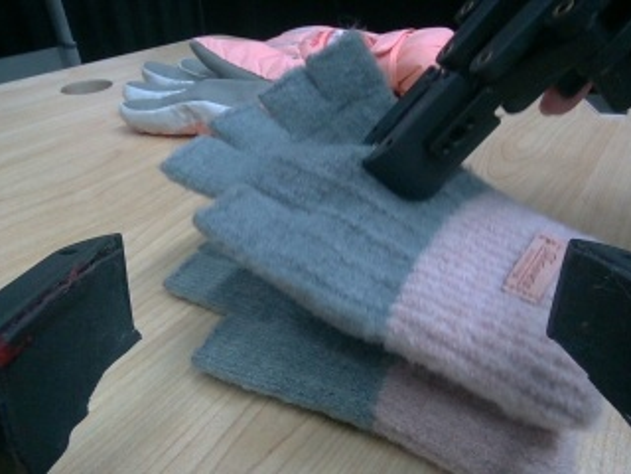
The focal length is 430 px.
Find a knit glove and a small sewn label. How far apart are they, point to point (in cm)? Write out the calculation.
Knit glove: pixel (397, 265), depth: about 12.9 cm
Small sewn label: pixel (533, 273), depth: about 12.6 cm
Gap in the image plane: about 4.0 cm
Depth gap = 12.9 - 12.6 = 0.3 cm
Total distance = sqrt(gap in the image plane^2 + depth gap^2) = sqrt(4.0^2 + 0.3^2) = 4.0 cm
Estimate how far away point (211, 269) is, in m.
0.189
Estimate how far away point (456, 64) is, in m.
0.152
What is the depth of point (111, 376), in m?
0.153
